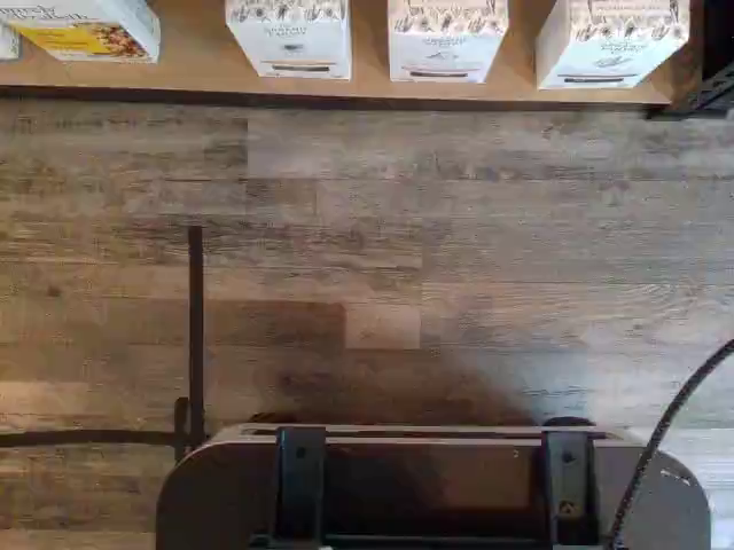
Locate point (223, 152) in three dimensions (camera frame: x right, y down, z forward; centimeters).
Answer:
(-21.6, -18.9, 97.0)

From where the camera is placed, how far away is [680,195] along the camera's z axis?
37.65 inches

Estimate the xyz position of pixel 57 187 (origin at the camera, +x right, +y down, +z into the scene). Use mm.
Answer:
(-447, -140, 975)

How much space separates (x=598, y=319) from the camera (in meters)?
0.956

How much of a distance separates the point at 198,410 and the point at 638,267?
641 millimetres

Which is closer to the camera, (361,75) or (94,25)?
(94,25)

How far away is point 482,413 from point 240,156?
0.492 m

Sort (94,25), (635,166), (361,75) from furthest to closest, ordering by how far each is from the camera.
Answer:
(635,166) → (361,75) → (94,25)

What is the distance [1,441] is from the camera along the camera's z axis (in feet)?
3.200

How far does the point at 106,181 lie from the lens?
97.4cm

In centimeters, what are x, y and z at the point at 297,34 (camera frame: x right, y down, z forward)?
(-8.5, -27.2, 74.8)

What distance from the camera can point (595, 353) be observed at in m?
0.956

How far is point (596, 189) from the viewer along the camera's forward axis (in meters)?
0.957

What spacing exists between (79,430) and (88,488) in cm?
8.2

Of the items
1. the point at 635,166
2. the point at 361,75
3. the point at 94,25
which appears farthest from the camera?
the point at 635,166

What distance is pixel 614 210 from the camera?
0.957 meters

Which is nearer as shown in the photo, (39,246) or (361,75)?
(361,75)

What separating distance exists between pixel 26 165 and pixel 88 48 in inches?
8.16

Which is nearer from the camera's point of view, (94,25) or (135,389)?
(94,25)

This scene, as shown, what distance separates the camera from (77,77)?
92.0 cm

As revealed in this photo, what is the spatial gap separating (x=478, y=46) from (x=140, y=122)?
49.5 centimetres

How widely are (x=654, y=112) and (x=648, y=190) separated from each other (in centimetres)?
10.4

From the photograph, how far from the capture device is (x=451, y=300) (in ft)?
3.147
